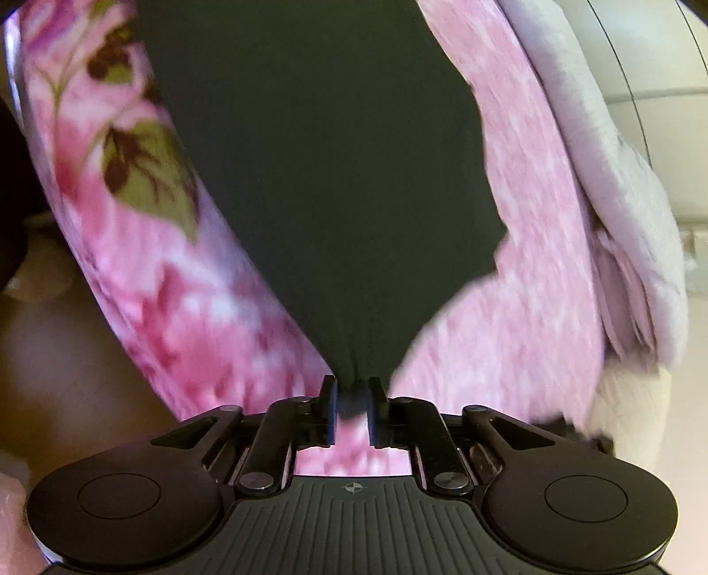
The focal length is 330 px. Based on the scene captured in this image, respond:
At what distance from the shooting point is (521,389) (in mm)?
418

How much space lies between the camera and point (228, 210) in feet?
0.471

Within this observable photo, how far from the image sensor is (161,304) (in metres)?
0.140

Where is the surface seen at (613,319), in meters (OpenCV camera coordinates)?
(0.719, 0.045, 0.698)

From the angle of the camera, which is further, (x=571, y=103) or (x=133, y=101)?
(x=571, y=103)

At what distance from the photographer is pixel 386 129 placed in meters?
0.204

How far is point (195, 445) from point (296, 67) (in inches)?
7.55

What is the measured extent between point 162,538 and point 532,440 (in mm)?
80

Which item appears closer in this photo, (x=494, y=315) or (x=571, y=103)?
(x=494, y=315)

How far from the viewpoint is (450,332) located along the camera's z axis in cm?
30.1

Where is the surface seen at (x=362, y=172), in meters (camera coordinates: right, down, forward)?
(0.005, -0.080, 0.189)

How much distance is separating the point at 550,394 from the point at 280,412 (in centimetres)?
58.0

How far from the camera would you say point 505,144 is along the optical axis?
397mm

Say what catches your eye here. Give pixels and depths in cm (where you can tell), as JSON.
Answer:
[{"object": "quilt", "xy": [620, 176], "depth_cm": 53.9}, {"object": "bedspread", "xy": [508, 309]}]

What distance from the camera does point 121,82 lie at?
10.5 cm

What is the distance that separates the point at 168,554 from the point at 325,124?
0.197 metres

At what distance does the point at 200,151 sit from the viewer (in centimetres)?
13.2
